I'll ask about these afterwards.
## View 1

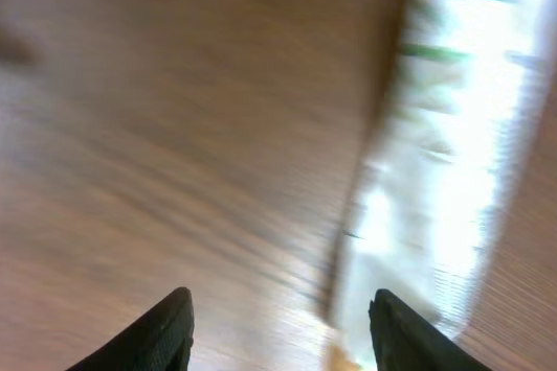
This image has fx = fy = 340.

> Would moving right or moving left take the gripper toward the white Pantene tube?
right
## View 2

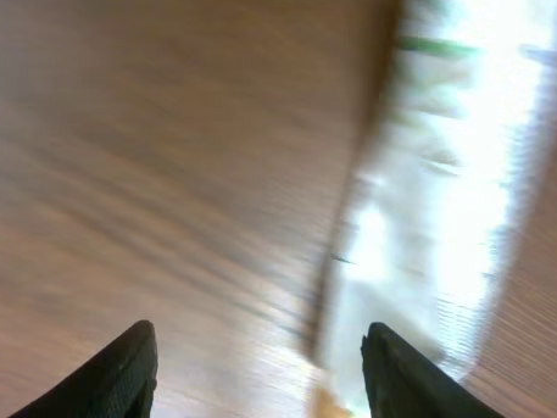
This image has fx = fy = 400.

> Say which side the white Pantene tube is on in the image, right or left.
right
